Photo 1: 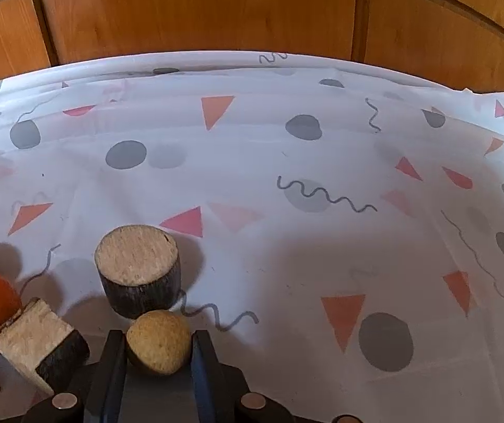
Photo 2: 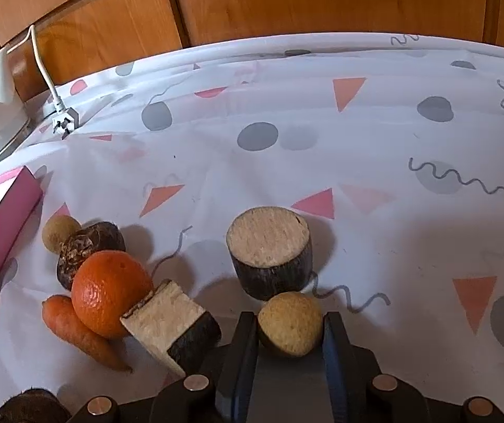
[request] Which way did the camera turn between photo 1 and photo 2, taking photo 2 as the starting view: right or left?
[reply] Right.
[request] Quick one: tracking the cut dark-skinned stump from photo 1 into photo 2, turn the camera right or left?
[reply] Right.
